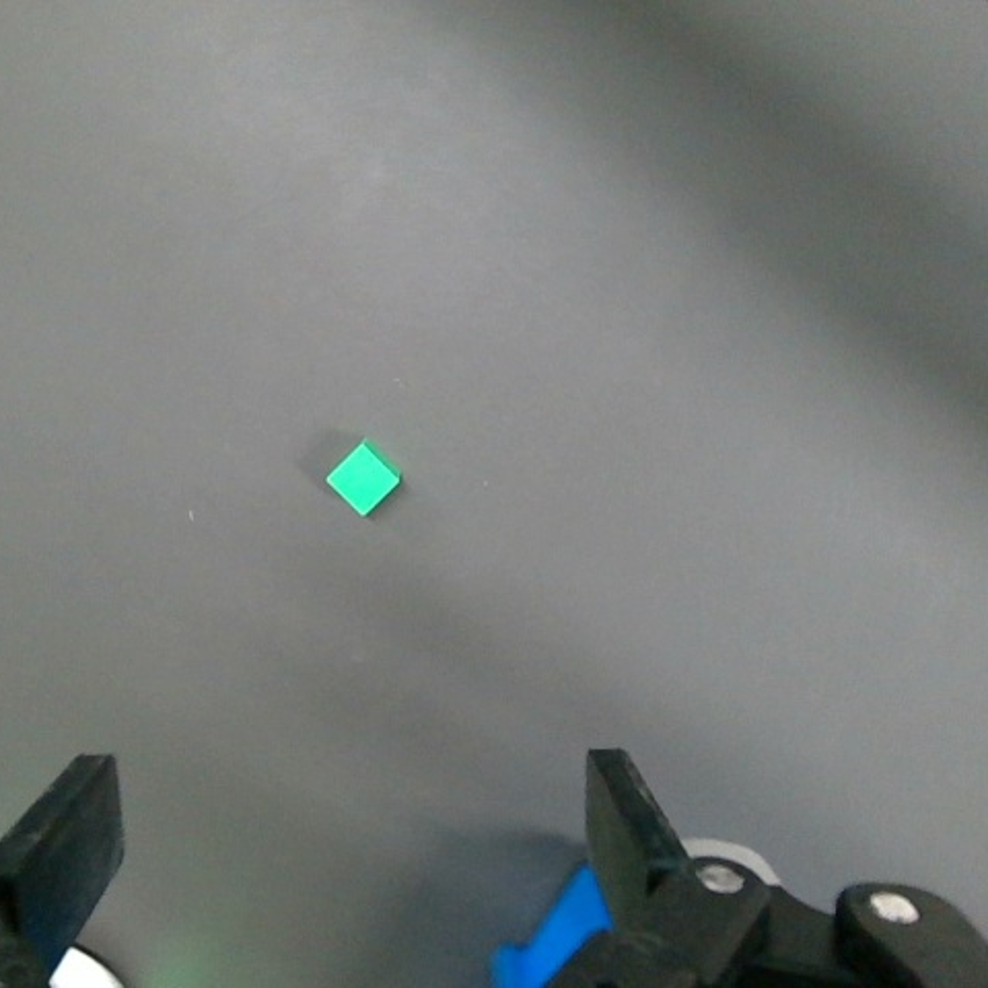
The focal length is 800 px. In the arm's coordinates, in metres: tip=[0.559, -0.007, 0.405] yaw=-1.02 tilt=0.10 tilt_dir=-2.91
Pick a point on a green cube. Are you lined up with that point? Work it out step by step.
Green cube: pixel (365, 478)
Spot straight below the gripper: (408, 486)
Error right in the image: about -0.030 m
Error up in the image: about 0.007 m
Image right, in the arm's axes = (cos(yaw), sin(yaw)) = (cos(-1.02), sin(-1.02)) = (0.523, -0.852)
Image up, in the arm's axes = (-sin(yaw), cos(yaw)) = (0.852, 0.523)
Move = error right * image right + error up * image up = -0.030 * (0.523, -0.852) + 0.007 * (0.852, 0.523) = (-0.010, 0.029) m
New position = tip + move = (0.559, -0.007) + (-0.010, 0.029) = (0.549, 0.022) m
Distance to move = sqrt((-0.010)^2 + 0.029^2) = 0.031 m
Lined up (within 0.02 m)? 0.031 >= 0.02, so no
